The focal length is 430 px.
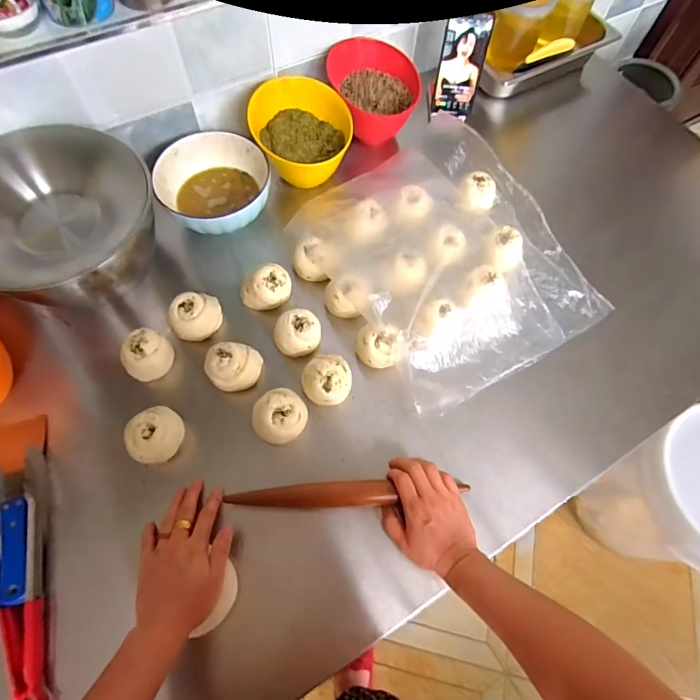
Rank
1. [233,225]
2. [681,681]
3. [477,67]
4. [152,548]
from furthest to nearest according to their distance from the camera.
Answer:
[681,681] > [477,67] > [233,225] > [152,548]

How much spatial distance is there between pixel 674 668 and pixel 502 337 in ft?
3.872

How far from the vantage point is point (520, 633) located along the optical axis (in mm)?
407

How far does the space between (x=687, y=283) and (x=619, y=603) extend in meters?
0.964

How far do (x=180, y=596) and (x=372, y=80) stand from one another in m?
0.844

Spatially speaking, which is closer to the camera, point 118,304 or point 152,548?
point 152,548

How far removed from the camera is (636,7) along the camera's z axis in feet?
3.511

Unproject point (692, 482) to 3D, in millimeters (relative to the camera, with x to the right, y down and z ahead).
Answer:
(742, 287, 939)

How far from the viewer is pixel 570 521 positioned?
1.278 metres

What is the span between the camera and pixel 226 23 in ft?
2.117

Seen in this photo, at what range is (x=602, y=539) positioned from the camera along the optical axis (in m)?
1.244

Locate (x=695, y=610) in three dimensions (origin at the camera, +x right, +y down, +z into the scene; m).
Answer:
(0.956, 0.719, 1.199)

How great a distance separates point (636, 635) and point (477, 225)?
1217mm

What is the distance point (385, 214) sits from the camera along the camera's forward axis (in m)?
0.693

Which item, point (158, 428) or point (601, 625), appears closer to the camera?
point (158, 428)

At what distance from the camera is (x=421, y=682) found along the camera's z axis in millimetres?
1093

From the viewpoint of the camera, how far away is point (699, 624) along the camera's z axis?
3.912ft

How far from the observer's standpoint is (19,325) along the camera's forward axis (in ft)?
2.276

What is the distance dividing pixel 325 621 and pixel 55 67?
1089 millimetres

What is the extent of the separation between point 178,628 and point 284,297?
0.428 m

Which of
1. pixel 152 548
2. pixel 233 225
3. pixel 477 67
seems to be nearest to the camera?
pixel 152 548

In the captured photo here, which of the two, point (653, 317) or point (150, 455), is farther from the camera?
point (653, 317)

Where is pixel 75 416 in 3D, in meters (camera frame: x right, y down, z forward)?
(-0.450, 0.109, 0.711)
